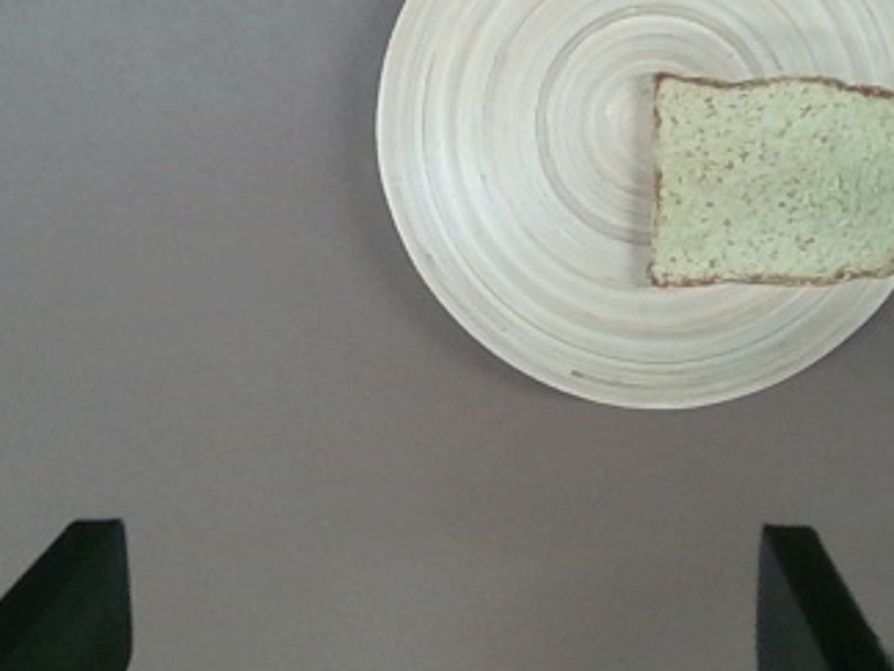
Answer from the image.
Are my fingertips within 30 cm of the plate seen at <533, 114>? No
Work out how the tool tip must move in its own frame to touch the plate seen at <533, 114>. 2.2 cm right; 6.2 cm up; 44.1 cm forward
